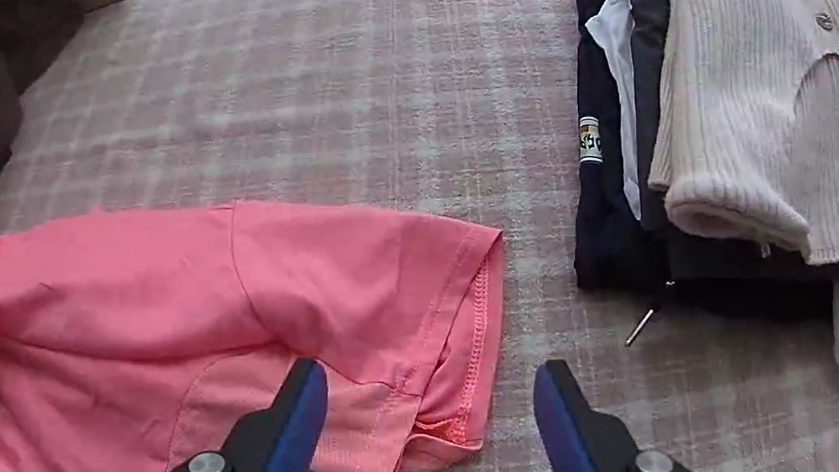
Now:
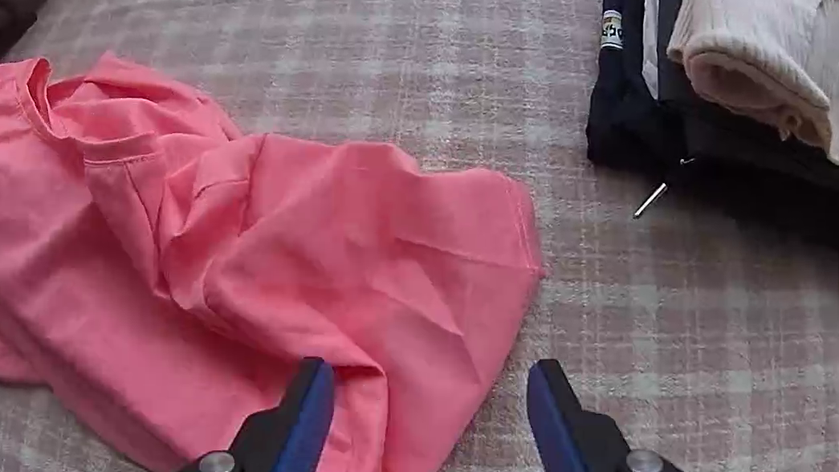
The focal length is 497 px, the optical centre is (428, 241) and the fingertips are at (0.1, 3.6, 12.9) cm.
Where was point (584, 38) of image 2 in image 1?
[562, 147]
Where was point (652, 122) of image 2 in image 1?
[636, 247]
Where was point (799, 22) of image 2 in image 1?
[778, 136]
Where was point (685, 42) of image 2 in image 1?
[667, 182]
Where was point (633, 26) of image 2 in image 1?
[610, 134]
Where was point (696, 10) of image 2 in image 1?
[675, 141]
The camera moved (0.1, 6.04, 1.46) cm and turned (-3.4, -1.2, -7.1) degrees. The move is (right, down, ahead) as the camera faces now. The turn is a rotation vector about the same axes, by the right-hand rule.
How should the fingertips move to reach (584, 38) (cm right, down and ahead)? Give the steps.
In image 1: (562, 147)
Lens distortion: too large to triangulate
Depth ~ 27.0 cm
Right of the camera ~ 9.3 cm
Down from the camera ~ -12.2 cm
From the fingertips = (right, down, depth) - fingertips = (9.3, -12.2, 27.0) - (0.1, 3.6, 12.9) = (9.2, -15.8, 14.1) cm
Would closing now pinch that exact spot? no
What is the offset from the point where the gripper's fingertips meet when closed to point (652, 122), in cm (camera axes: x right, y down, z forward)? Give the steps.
In image 1: (636, 247)
Lens distortion: too large to triangulate
Depth ~ 22.0 cm
Right of the camera ~ 10.9 cm
Down from the camera ~ -5.8 cm
From the fingertips = (right, down, depth) - fingertips = (10.9, -5.8, 22.0) - (0.1, 3.6, 12.9) = (10.8, -9.4, 9.1) cm
Would closing now pinch that exact spot? no
